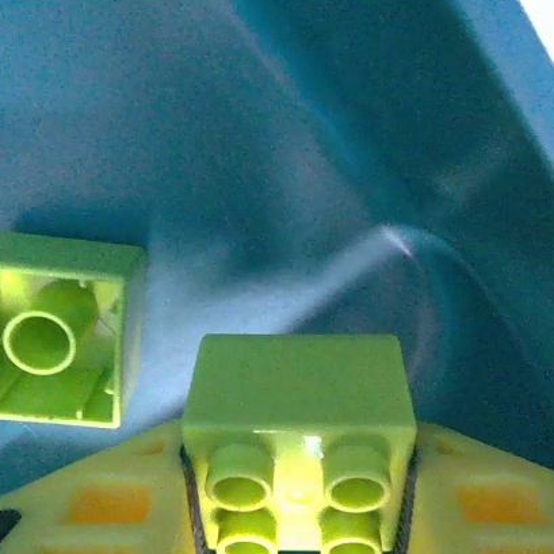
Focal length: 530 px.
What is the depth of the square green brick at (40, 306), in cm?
10.4
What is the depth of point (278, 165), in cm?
11.3
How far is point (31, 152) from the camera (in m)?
0.109
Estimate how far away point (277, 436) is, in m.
0.073
